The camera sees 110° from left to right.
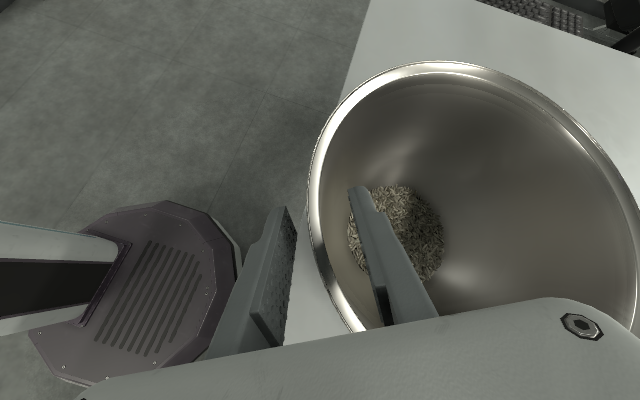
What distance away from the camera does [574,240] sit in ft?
0.511

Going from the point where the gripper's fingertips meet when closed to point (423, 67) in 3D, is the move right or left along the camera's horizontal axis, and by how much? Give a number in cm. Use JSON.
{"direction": "right", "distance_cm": 6.8}

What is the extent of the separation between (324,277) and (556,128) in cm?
18.9

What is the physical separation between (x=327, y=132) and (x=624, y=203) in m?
0.187

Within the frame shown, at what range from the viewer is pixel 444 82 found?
159 millimetres

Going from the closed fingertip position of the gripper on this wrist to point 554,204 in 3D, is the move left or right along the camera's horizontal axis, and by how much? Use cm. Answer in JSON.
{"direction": "right", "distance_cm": 17.5}

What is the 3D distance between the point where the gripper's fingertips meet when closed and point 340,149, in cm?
4.5

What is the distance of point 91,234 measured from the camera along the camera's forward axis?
633mm

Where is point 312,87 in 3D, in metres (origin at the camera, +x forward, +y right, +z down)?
(1.210, -0.040, -0.605)

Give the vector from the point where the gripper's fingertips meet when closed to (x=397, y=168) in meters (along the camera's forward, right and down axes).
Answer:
(0.085, 0.079, -0.034)

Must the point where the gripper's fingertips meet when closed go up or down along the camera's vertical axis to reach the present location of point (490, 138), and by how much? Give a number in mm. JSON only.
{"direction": "up", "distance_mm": 53}

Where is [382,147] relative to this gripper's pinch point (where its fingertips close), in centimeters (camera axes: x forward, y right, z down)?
(6.4, 5.8, -5.1)

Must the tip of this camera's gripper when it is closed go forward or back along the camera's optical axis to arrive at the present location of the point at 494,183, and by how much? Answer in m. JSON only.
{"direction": "forward", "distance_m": 0.056}

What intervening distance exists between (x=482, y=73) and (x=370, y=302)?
185 mm

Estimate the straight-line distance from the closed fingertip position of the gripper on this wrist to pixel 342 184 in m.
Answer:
0.064

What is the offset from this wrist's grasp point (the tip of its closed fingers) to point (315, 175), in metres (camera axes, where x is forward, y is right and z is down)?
(-0.029, -0.003, -0.015)

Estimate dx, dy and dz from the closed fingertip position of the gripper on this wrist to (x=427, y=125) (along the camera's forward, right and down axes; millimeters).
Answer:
(50, 93, -67)

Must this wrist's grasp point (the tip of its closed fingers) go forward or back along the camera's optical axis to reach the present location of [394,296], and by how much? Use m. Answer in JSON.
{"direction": "back", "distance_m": 0.085}

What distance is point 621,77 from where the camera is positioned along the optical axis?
1.207ft

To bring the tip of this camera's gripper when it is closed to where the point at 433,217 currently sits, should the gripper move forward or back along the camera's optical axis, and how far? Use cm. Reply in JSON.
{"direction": "forward", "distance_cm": 9.2}
